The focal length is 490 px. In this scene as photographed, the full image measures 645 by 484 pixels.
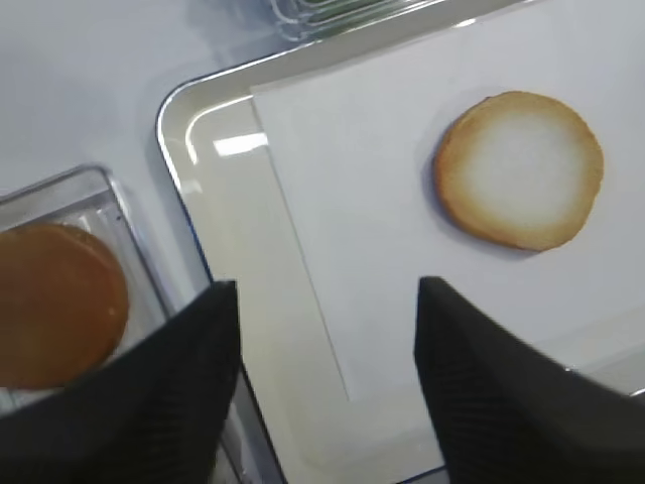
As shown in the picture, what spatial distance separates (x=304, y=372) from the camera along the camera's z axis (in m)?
0.300

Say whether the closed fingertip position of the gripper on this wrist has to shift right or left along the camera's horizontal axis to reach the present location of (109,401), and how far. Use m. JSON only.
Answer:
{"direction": "left", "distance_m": 0.030}

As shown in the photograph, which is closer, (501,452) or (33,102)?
(501,452)

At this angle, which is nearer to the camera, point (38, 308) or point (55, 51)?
point (38, 308)

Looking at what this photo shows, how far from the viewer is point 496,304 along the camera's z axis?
0.308m

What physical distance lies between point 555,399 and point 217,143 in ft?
0.853

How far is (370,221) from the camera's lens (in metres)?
0.304

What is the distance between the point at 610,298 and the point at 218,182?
254mm

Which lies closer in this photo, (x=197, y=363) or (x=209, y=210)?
(x=197, y=363)

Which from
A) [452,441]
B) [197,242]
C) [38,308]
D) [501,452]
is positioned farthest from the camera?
[197,242]

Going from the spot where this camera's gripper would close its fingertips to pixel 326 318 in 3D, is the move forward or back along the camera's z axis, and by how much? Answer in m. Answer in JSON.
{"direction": "forward", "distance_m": 0.181}

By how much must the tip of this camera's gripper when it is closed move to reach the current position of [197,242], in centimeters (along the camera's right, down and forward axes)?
(-7.3, -1.5, 15.9)

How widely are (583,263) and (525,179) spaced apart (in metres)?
0.069

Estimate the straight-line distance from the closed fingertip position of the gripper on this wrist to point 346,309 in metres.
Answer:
0.184

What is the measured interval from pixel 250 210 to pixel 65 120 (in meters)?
0.121

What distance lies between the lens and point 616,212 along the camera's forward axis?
31.2 centimetres

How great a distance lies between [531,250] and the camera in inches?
11.65

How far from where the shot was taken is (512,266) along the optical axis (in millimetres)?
309

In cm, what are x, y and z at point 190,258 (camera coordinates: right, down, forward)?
(-8.0, 2.4, 29.9)

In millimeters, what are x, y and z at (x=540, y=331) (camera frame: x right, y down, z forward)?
(135, 70, 309)

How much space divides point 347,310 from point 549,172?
146 mm

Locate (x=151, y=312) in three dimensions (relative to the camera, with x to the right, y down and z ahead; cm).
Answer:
(-10.3, 5.6, 29.7)

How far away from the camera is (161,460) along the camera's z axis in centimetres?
6.8

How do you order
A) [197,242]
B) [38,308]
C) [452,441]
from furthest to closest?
1. [197,242]
2. [38,308]
3. [452,441]

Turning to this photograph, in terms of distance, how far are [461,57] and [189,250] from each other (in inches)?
8.04

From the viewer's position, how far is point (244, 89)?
296mm

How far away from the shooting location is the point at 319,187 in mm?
302
